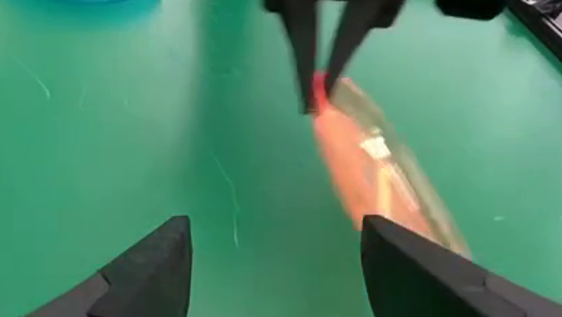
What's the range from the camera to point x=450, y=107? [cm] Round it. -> 40 cm
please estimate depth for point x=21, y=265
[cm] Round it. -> 20 cm
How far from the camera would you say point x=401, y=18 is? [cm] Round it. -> 50 cm
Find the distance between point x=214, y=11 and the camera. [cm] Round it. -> 41 cm
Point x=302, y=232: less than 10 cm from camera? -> no
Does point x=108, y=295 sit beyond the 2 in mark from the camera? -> yes
